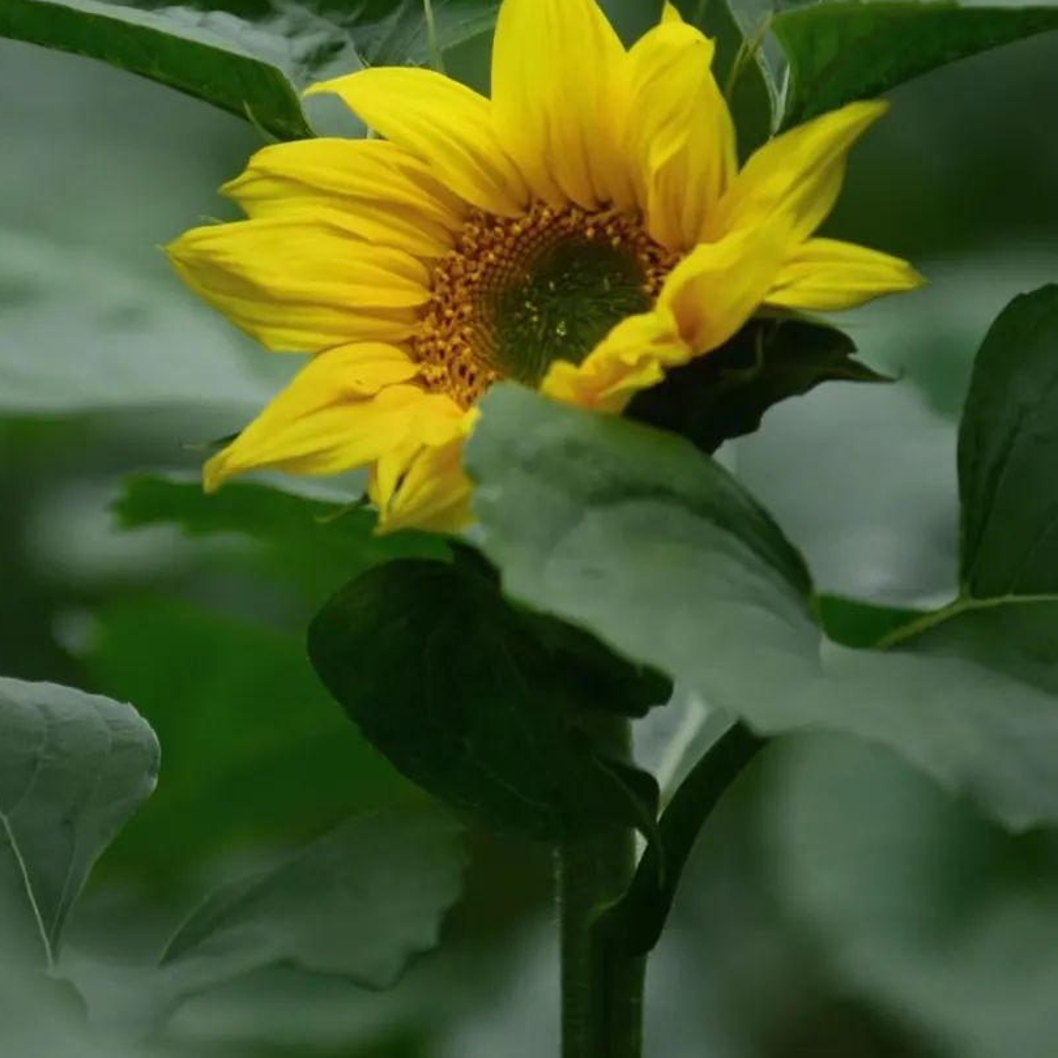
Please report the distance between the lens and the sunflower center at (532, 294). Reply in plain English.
The estimated depth of the sunflower center at (532, 294) from the camera is 29.2 in.

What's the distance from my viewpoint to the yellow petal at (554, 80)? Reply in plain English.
The depth of the yellow petal at (554, 80) is 28.8 in.

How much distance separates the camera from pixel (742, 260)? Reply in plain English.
Looking through the camera, pixel (742, 260) is about 26.6 in away.

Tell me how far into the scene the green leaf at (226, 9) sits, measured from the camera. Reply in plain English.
Judging by eye, the green leaf at (226, 9) is 30.1 in from the camera.

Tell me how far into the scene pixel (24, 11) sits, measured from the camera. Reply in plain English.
The range from the camera to pixel (24, 11) is 28.2 in.

